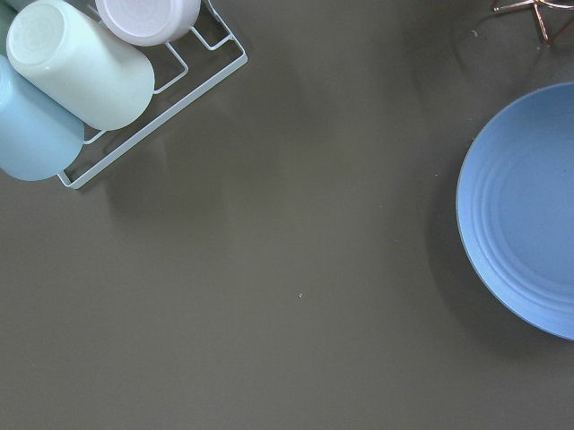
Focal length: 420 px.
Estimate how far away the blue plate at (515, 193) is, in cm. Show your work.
Actual span ≈ 18.5 cm
Edge pixels: (515, 101), (515, 313)
Span in pixels = 313 − 101 = 212 px
Depth = focal length × actual span / span in pixels = 420 × 18.5 / 212 = 36.7 cm
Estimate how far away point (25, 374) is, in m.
0.42
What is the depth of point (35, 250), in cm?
43.1
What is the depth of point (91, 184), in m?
0.43
